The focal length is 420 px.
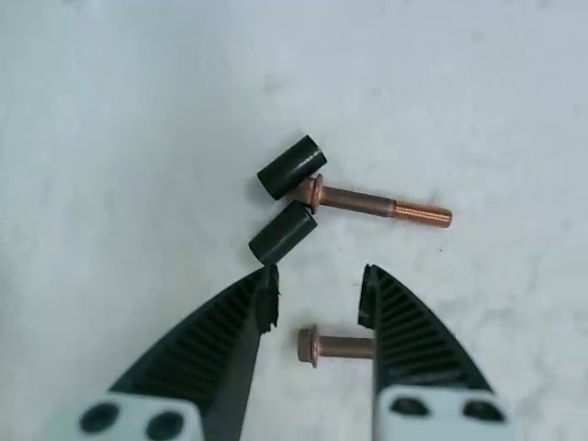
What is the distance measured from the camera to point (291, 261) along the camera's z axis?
221mm

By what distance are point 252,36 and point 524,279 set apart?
193 mm

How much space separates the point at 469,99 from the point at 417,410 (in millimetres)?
178

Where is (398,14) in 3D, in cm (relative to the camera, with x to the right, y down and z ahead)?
(5.8, -10.7, 22.4)

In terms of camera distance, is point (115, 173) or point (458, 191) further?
point (115, 173)

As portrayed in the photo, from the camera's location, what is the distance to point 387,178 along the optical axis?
216 mm

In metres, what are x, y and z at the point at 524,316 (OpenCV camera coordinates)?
(0.109, 0.048, 0.196)

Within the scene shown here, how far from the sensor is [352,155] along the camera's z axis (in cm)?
22.1

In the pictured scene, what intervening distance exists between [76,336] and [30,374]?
38 millimetres

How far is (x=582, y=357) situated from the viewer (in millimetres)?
189

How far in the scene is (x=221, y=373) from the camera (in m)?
0.090

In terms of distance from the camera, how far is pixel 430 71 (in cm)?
21.7

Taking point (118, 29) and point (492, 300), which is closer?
point (492, 300)

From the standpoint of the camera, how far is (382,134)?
0.219m

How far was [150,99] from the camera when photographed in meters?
0.252

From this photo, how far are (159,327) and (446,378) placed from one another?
182 mm

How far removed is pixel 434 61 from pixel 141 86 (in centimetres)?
16.8

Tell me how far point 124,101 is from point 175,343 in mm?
200

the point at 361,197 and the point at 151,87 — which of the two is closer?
the point at 361,197

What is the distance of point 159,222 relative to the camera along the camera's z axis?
0.240m

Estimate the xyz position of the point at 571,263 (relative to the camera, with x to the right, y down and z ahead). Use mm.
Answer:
(131, 23, 194)
